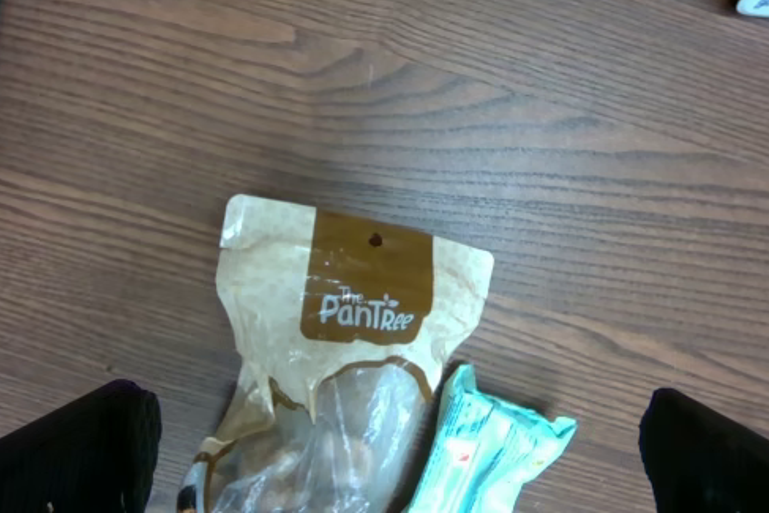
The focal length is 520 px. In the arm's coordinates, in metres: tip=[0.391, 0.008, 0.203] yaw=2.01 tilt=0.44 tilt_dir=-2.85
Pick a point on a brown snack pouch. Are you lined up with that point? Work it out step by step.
Brown snack pouch: pixel (352, 292)
Spot straight below the gripper: (368, 292)
Offset right in the image: about -0.008 m
Offset up in the image: about -0.001 m
Image right, in the arm's axes = (cos(yaw), sin(yaw)) = (cos(2.01), sin(2.01)) = (-0.425, 0.905)
Image up, in the arm's axes = (-sin(yaw), cos(yaw)) = (-0.905, -0.425)
Move = offset right * image right + offset up * image up = -0.008 * (-0.425, 0.905) + (-0.001) * (-0.905, -0.425) = (0.004, -0.007) m
New position = tip + move = (0.391, 0.008) + (0.004, -0.007) = (0.395, 0.001) m
Distance to move = sqrt(0.004^2 + (-0.007)^2) = 0.008 m
Lined up (within 0.02 m)? 0.008 < 0.02, so yes
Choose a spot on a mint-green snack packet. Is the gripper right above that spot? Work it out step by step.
Mint-green snack packet: pixel (496, 444)
Spot straight below the gripper: (368, 292)
Offset right in the image: about 0.070 m
Offset up in the image: about -0.084 m
Image right, in the arm's axes = (cos(yaw), sin(yaw)) = (cos(2.01), sin(2.01)) = (-0.425, 0.905)
Image up, in the arm's axes = (-sin(yaw), cos(yaw)) = (-0.905, -0.425)
Move = offset right * image right + offset up * image up = 0.070 * (-0.425, 0.905) + (-0.084) * (-0.905, -0.425) = (0.046, 0.099) m
New position = tip + move = (0.391, 0.008) + (0.046, 0.099) = (0.437, 0.107) m
Distance to move = sqrt(0.046^2 + 0.099^2) = 0.109 m
Lined up (within 0.02 m)? 0.109 >= 0.02, so no
